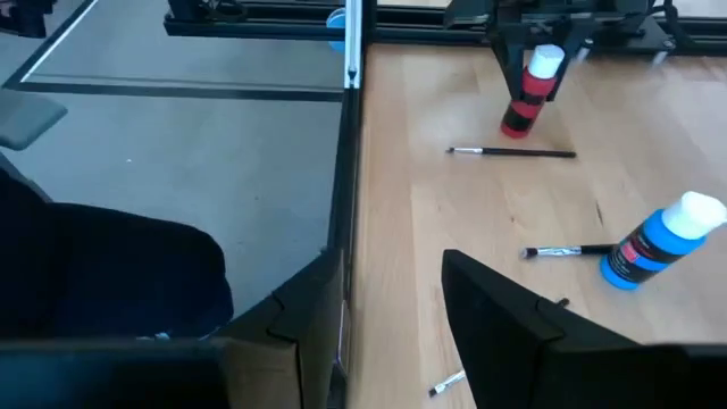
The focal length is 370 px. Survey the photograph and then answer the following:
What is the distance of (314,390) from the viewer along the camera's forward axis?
7.2 cm

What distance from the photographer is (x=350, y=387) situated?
0.867ft

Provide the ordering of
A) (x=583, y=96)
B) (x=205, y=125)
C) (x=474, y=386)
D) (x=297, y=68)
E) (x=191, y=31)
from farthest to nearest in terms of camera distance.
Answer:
1. (x=297, y=68)
2. (x=205, y=125)
3. (x=191, y=31)
4. (x=583, y=96)
5. (x=474, y=386)

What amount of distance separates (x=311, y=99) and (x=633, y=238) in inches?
63.73

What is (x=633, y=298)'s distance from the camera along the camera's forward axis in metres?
0.31

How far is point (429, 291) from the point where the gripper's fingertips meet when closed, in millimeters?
212

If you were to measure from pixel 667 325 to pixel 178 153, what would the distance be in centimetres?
162.2

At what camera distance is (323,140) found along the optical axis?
159.1 centimetres

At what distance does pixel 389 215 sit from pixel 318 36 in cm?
31.4

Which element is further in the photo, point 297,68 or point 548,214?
point 297,68

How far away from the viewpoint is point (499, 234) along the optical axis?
342 millimetres

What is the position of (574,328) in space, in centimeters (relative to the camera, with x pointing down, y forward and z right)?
(2.2, 6.3, 3.6)

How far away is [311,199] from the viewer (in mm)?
1408

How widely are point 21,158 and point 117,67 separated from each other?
2.118 ft

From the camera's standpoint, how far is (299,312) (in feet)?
0.22

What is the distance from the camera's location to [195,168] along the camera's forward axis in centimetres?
148.6

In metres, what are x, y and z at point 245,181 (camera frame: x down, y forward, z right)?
(-0.082, 1.452, -0.456)

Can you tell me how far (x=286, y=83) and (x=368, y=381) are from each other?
5.723ft

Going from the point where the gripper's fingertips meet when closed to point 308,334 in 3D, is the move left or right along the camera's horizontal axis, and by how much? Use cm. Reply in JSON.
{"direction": "left", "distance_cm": 2.0}

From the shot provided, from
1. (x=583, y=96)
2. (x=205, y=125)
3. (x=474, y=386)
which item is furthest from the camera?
(x=205, y=125)

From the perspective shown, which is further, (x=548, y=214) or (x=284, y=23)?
(x=284, y=23)

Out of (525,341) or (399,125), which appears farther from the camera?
(399,125)

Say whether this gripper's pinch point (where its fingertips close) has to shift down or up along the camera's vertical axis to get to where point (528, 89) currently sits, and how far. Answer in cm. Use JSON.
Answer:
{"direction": "up", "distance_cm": 13.2}

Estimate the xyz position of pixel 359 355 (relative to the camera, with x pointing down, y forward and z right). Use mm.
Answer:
(115, 278, -2)

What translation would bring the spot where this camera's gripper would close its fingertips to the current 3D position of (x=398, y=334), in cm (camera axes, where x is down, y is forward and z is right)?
(8.5, 17.8, 1.8)

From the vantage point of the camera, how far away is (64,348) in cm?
3.4

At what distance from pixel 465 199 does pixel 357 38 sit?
24.5cm
